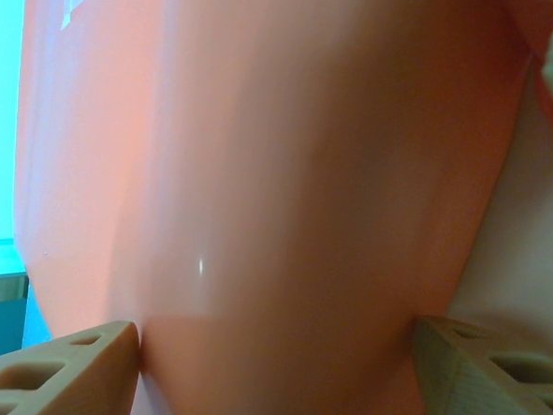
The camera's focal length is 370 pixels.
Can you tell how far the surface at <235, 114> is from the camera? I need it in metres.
approximately 0.071m
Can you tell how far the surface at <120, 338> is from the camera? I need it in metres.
approximately 0.083m
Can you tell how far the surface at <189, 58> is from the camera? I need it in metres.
approximately 0.079m
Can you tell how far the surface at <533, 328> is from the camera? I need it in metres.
approximately 0.091m
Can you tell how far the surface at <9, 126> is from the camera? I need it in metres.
approximately 0.462m
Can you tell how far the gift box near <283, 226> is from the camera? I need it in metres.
approximately 0.070m
